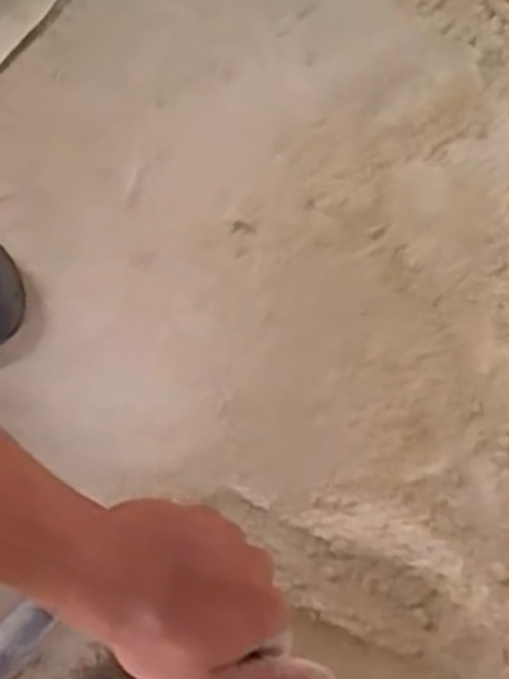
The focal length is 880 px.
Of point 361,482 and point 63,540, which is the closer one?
point 63,540

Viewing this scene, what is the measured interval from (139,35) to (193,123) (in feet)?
0.31

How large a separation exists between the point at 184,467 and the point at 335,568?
115 mm

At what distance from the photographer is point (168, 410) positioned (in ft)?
2.08

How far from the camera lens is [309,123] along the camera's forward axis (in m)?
0.68

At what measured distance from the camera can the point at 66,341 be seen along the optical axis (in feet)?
2.11

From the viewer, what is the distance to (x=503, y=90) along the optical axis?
2.282 feet

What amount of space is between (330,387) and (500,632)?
0.17 meters

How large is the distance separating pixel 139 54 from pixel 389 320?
0.936 feet

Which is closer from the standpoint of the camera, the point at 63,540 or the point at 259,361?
the point at 63,540

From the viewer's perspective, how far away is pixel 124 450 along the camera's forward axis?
62.8 centimetres

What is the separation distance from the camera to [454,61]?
0.71m

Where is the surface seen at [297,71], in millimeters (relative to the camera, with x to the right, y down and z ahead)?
(35, -216, 692)

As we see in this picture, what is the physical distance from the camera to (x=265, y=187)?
0.66 meters

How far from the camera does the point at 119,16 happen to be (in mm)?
690

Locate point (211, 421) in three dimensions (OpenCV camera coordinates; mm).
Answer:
(-31, 53, 628)

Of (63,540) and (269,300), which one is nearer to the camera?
(63,540)

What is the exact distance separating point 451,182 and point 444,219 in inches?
1.24

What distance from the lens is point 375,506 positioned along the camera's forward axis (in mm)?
616

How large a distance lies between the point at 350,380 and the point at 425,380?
51 mm

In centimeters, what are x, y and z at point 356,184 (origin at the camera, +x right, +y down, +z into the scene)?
(7.7, -11.9, 67.1)
